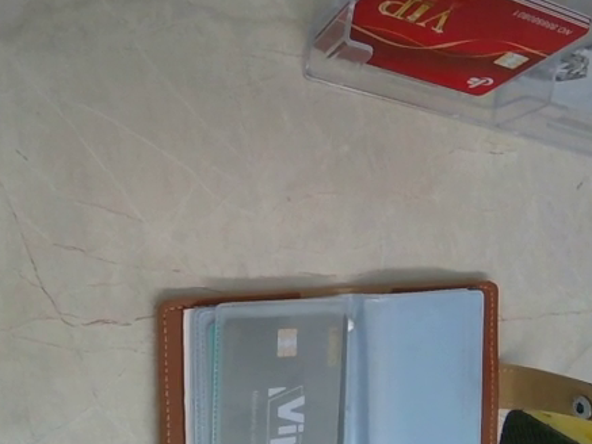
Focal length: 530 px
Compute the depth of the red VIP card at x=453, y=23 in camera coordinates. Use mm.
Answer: roughly 204 mm
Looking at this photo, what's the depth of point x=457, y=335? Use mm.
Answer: roughly 242 mm
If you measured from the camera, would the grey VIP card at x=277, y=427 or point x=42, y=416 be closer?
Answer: point x=42, y=416
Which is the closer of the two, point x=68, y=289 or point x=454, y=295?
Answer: point x=68, y=289
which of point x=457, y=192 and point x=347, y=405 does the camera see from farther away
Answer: point x=457, y=192
